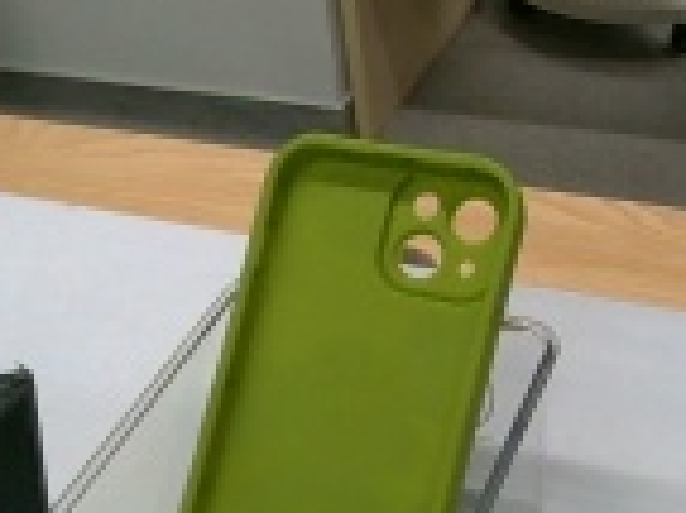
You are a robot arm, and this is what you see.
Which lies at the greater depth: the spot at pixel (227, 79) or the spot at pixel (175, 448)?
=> The spot at pixel (227, 79).
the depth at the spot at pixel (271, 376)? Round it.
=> 30 cm.
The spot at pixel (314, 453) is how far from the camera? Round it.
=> 29 cm.
